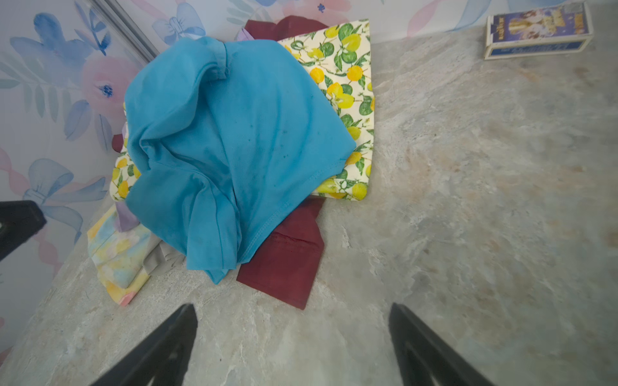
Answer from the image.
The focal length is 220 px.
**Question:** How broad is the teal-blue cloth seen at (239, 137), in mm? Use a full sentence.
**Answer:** For the teal-blue cloth seen at (239, 137), the width is 269 millimetres.

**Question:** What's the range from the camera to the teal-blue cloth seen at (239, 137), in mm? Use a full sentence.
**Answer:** From where the picture was taken, the teal-blue cloth seen at (239, 137) is about 269 millimetres away.

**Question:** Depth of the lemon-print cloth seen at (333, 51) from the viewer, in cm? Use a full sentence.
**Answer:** The z-distance from the camera to the lemon-print cloth seen at (333, 51) is 31.4 centimetres.

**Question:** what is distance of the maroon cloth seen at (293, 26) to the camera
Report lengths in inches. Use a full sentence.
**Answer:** The estimated depth of the maroon cloth seen at (293, 26) from the camera is 14.5 inches.

